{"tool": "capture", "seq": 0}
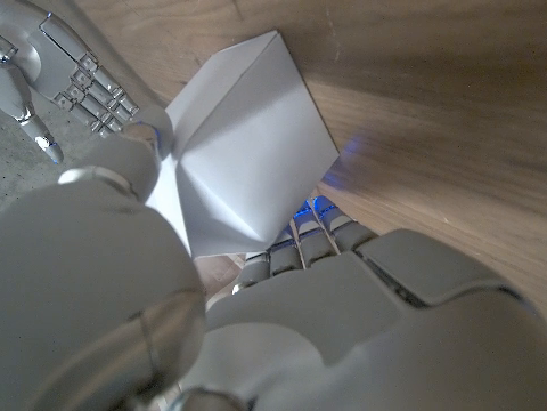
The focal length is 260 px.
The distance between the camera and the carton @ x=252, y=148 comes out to 0.122 metres.
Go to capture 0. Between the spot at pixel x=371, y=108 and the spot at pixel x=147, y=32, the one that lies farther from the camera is the spot at pixel x=147, y=32.
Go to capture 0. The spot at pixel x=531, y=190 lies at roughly 0.094 metres from the camera.
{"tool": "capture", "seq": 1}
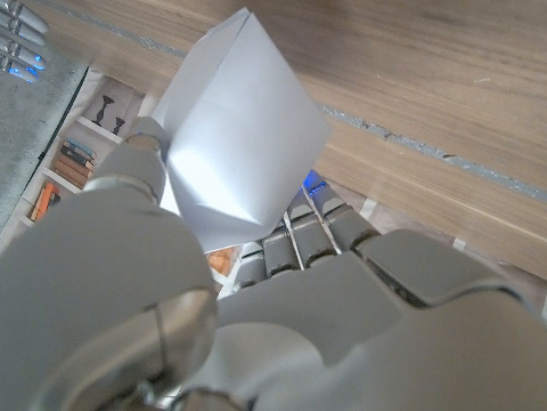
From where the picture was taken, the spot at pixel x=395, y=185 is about 0.380 metres away.
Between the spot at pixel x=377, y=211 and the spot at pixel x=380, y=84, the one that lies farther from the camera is the spot at pixel x=377, y=211.
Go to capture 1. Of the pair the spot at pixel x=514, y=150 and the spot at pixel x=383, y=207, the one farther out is the spot at pixel x=383, y=207.
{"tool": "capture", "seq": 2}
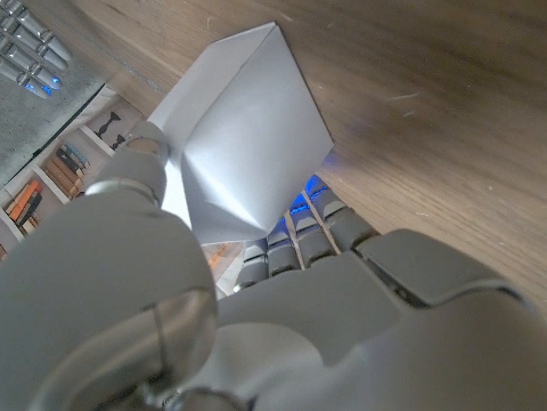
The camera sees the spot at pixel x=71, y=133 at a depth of 0.728 metres.
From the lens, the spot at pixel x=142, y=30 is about 0.247 metres away.
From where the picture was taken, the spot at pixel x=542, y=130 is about 0.085 metres away.
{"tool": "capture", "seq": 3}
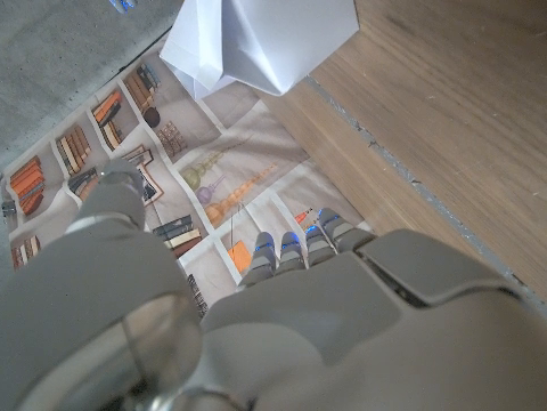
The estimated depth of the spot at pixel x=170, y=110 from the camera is 0.736 metres.
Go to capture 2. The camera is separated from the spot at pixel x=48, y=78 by 0.320 metres.
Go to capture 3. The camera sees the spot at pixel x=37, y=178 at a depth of 0.818 metres.
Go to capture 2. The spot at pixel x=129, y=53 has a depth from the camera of 0.342 metres.
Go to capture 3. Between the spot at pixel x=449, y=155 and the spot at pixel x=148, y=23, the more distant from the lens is the spot at pixel x=148, y=23.
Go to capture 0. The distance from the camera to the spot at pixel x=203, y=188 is 0.112 metres.
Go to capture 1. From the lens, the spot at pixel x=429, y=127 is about 0.220 metres away.
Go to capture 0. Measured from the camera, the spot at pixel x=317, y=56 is 0.118 metres away.
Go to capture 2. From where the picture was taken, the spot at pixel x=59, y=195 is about 0.670 metres away.
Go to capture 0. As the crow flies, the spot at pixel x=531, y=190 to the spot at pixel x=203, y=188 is 0.127 metres.
